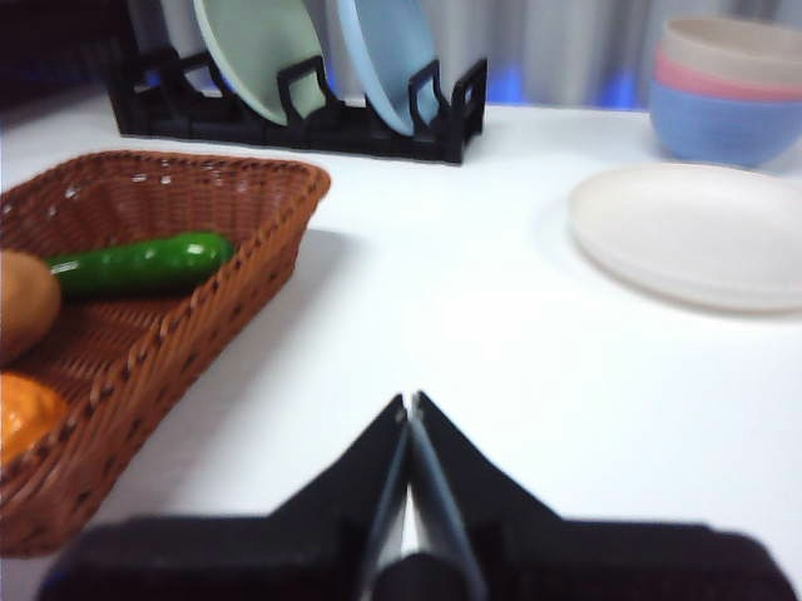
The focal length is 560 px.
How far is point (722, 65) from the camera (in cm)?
46.5
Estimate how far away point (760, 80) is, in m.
0.456
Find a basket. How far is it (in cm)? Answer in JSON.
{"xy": [102, 197], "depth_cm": 40.2}
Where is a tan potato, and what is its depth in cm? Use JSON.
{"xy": [31, 293], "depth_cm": 27.4}
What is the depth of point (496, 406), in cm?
28.2
